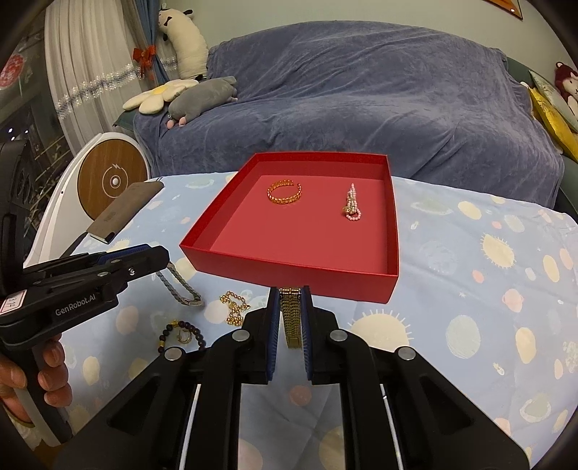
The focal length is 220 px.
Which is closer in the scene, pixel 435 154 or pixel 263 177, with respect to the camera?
pixel 263 177

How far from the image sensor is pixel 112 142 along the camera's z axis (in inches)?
31.05

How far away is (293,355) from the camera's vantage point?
0.184 meters

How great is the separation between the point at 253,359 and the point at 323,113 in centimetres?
83.7

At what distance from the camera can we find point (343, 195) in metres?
0.343

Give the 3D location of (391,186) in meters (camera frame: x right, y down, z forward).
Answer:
(0.133, -0.063, 0.264)

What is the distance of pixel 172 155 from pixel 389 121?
101.3 centimetres

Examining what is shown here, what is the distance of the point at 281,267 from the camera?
0.207m

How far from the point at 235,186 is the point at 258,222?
7.6 centimetres

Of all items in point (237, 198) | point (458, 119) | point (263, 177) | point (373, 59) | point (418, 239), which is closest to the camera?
point (418, 239)

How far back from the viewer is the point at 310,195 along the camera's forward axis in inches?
14.00

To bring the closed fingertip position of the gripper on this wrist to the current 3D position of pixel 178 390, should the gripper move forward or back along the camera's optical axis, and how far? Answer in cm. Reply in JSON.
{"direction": "back", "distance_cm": 7.8}

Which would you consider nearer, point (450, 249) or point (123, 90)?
point (450, 249)

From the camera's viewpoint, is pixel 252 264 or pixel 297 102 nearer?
pixel 252 264

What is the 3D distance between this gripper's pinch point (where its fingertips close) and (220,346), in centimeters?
6.5

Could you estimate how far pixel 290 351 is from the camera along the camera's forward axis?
187 millimetres

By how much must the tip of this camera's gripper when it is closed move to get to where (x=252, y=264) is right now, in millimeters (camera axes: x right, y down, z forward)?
(-38, -7, 89)

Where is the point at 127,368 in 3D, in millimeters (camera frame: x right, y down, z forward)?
(-192, 160, 175)

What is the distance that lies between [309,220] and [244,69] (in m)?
1.381

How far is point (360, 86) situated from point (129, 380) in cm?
124.7

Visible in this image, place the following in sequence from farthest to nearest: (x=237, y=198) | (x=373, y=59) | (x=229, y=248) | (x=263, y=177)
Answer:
(x=373, y=59), (x=263, y=177), (x=237, y=198), (x=229, y=248)

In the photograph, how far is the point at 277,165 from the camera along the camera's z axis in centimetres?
40.3

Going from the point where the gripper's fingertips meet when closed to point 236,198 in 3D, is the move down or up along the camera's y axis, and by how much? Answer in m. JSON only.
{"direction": "up", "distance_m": 0.096}

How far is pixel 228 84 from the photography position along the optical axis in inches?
41.92

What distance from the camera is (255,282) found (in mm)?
245

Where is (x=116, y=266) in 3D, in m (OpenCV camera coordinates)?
(-0.104, 0.019, 0.103)

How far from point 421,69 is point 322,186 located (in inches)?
41.07
